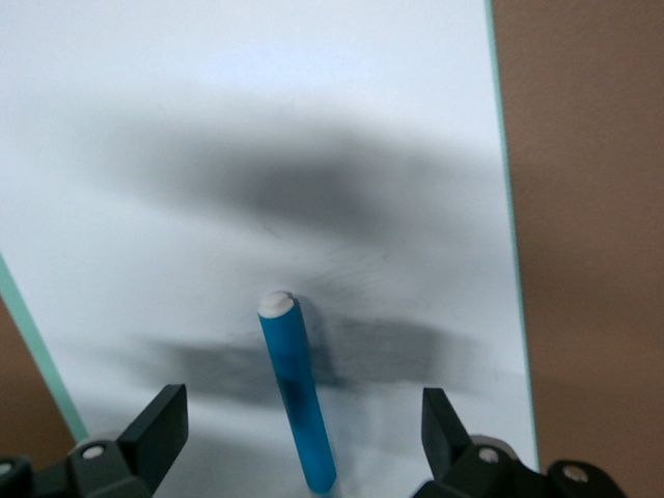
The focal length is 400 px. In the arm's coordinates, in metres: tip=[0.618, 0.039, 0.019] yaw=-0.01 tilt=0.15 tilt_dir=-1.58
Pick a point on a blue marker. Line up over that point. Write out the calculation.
Blue marker: at (296, 389)
Going straight down, the gripper lands at: (309, 380)
Error right in the image ≈ -0.006 m
Error up in the image ≈ -0.004 m
Image right, in the arm's axes = (cos(yaw), sin(yaw)) = (cos(-0.01), sin(-0.01)) = (1.000, -0.010)
Image up, in the arm's axes = (-sin(yaw), cos(yaw)) = (0.010, 1.000)
Move = error right · image right + error up · image up = -0.006 · (1.000, -0.010) + (-0.004) · (0.010, 1.000) = (-0.006, -0.004) m
Target = tip + move = (0.618, 0.039) + (-0.006, -0.004) = (0.612, 0.035) m
Length of the move = √((-0.006)² + (-0.004)²) = 0.007 m
Lined up already (within 0.02 m)? 0.007 < 0.02, so yes
